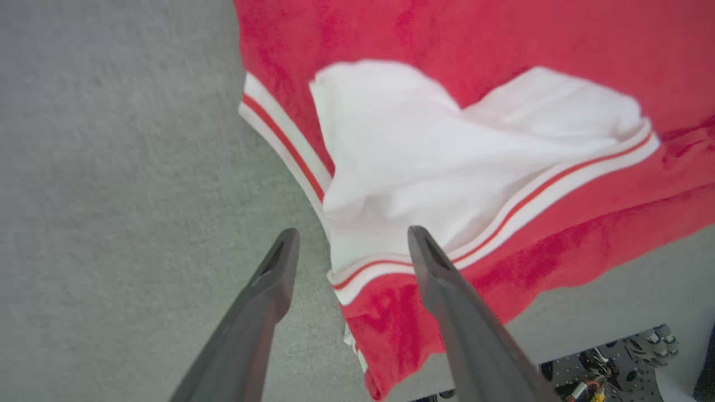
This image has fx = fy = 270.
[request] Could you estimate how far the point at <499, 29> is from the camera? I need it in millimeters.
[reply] 122 millimeters
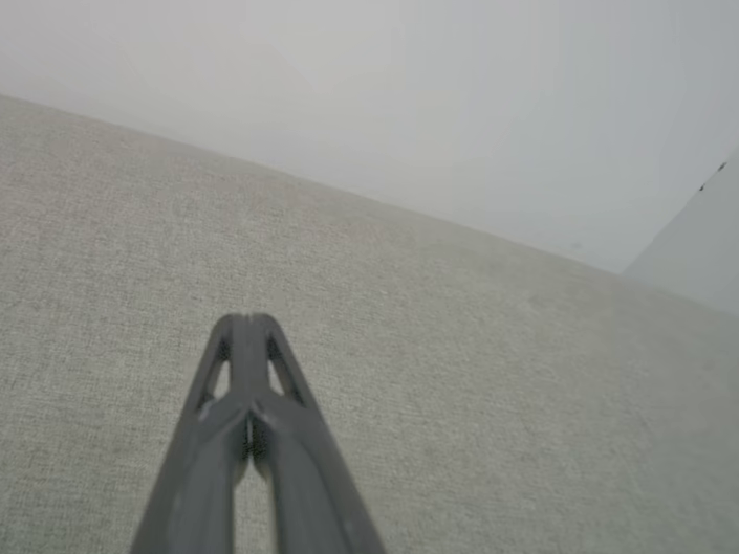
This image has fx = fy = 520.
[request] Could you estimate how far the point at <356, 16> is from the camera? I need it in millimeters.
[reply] 532 millimeters
